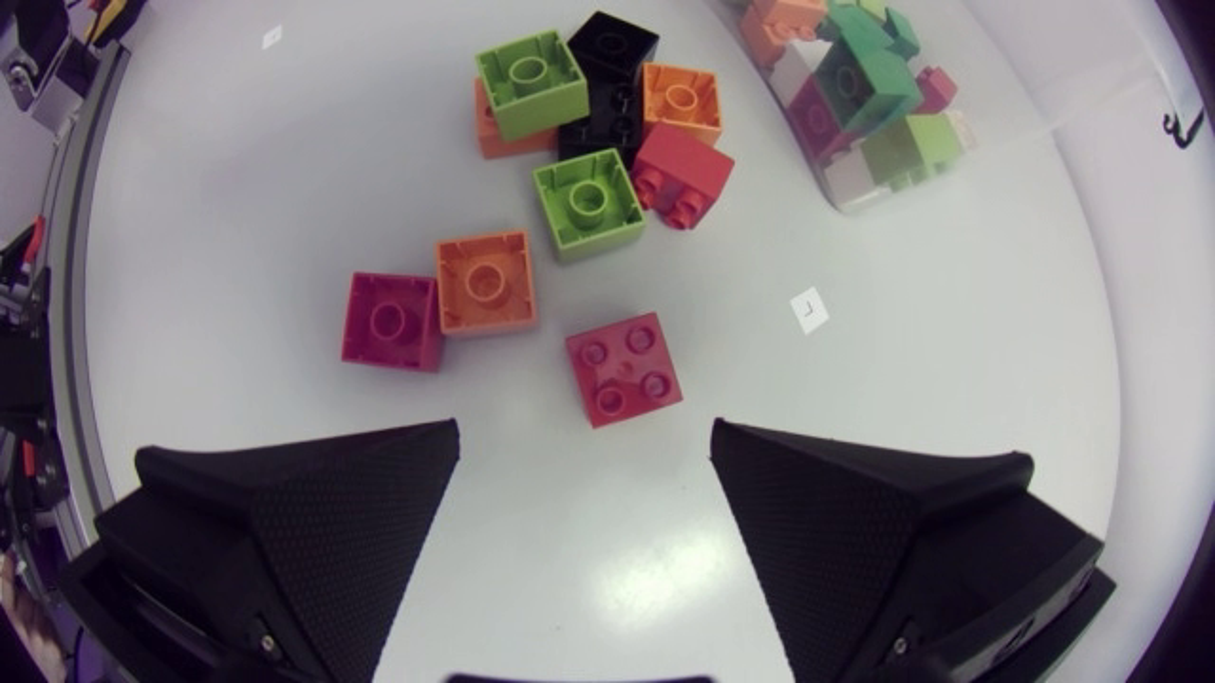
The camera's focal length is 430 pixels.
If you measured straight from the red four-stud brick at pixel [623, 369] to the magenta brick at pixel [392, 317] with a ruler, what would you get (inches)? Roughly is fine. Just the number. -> 3
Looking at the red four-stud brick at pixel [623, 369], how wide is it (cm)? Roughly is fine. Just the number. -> 3
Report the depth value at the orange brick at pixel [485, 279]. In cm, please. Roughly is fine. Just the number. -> 15
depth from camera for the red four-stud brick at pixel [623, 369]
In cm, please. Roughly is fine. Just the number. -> 14
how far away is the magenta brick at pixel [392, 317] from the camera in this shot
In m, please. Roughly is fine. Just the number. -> 0.14
